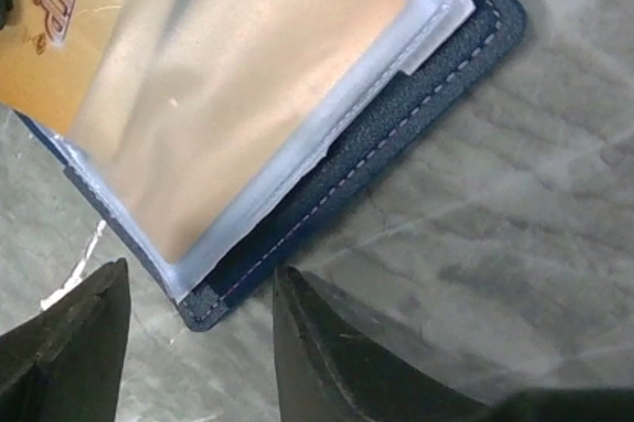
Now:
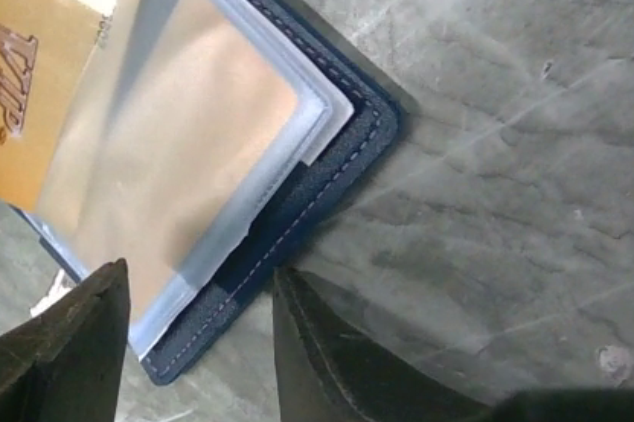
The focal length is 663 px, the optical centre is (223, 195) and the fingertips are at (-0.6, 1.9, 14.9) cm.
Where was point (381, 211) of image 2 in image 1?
[456, 224]
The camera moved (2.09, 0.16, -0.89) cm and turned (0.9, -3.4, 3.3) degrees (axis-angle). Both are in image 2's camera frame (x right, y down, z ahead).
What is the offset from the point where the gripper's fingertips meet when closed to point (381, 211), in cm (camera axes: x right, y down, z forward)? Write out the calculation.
In image 1: (456, 224)
Lens distortion: small
Corrected for the turn = (456, 224) rotated by (-0.9, 3.4, -3.3) degrees = (503, 220)
Shift in x = 503 − 381 = 122 px
Pixels from centre = 503 − 223 = 280 px
Depth = (focal length × move right − pixels from centre × move ahead) ÷ shift = (663 × 2.09 − 280 × (-0.89)) ÷ 122 = (1385.67 − (-249.2)) ÷ 122 = 1634.87 ÷ 122 = 13.4 cm
Right of the camera = (x − centre x) × depth ÷ focal length = (381 − 223) × 13.4 ÷ 663 = 3.2 cm
Down from the camera = (y − centre y) × depth ÷ focal length = (211 − 195) × 13.4 ÷ 663 = 0.3 cm
From the fingertips = (right, down, depth) − fingertips = (3.2, 0.3, 13.4) − (-0.6, 1.9, 14.9) = (3.8, -1.6, -1.5) cm
Between the fingers? no
